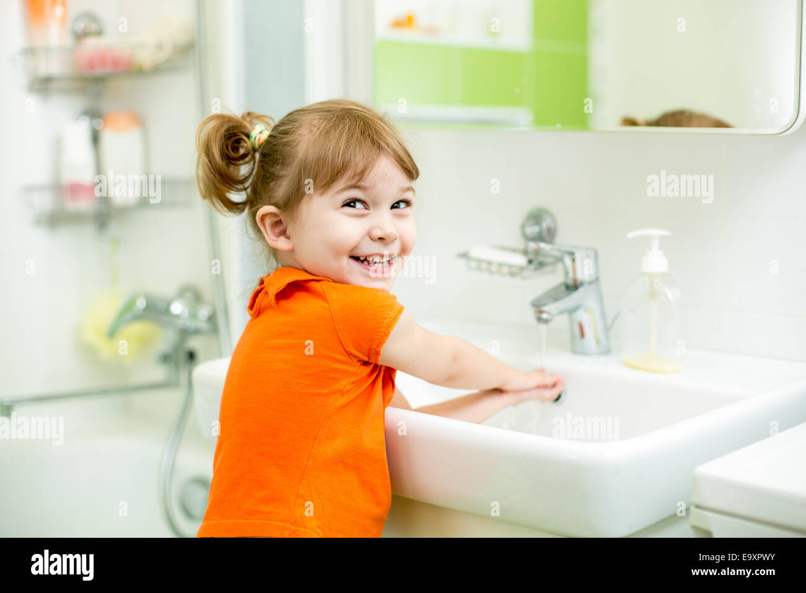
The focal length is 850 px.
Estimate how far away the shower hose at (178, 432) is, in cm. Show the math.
Edge pixels: (186, 350), (181, 538)
Physical span ≈ 33.5 cm
Span in pixels = √((186 - 181)² + (538 - 350)²) = 188 px
Depth = focal length · physical span / span in pixels = 850 · 33.5 / 188 = 151.5 cm
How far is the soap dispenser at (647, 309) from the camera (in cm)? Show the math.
Edge pixels: (647, 229), (653, 372)
Physical span ≈ 17.8 cm
Span in pixels = √((653 - 647)² + (372 - 229)²) = 143 px
Depth = focal length · physical span / span in pixels = 850 · 17.8 / 143 = 105.8 cm
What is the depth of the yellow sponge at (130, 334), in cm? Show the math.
Edge pixels: (91, 303), (141, 356)
Physical span ≈ 14.1 cm
Span in pixels = √((141 - 91)² + (356 - 303)²) = 73 px
Depth = focal length · physical span / span in pixels = 850 · 14.1 / 73 = 164.2 cm
